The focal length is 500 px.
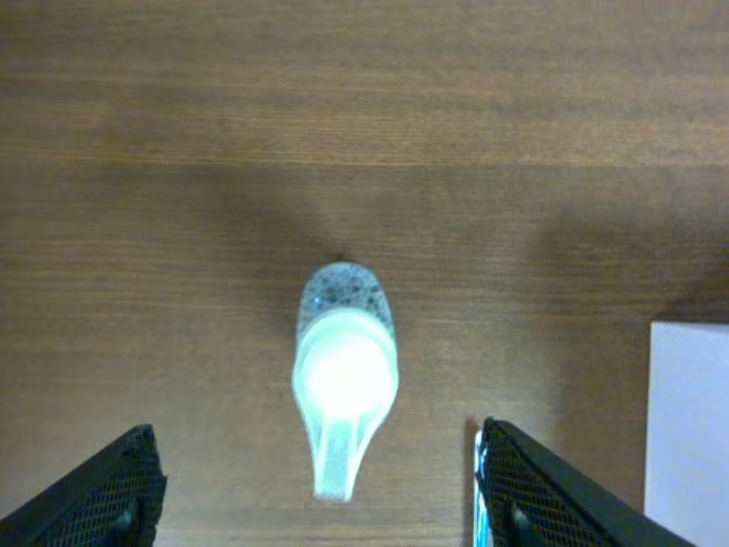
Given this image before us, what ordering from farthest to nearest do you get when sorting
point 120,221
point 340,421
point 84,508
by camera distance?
1. point 120,221
2. point 340,421
3. point 84,508

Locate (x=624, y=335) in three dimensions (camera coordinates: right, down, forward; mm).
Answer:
(170, 40, 336)

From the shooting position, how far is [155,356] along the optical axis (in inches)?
12.86

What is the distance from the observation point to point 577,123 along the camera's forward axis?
0.338 metres

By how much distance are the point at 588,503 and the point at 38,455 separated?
1.231ft

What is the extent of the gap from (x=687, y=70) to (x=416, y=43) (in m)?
0.179

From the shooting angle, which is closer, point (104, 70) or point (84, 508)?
point (84, 508)

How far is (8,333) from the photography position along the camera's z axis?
0.323 meters

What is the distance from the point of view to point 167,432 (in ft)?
1.070

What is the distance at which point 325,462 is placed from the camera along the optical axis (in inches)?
6.42

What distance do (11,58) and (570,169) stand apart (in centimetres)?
39.4

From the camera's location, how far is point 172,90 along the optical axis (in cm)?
33.1

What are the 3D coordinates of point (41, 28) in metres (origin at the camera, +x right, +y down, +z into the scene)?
(-0.228, -0.173, 0.329)

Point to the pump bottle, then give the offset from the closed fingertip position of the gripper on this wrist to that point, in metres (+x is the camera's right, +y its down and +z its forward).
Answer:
[345,365], offset (0.002, -0.003, 0.072)

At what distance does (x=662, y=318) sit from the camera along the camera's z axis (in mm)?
337

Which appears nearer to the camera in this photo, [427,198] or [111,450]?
[111,450]

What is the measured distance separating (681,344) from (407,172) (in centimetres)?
19.3

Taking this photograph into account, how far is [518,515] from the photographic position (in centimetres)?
8.2
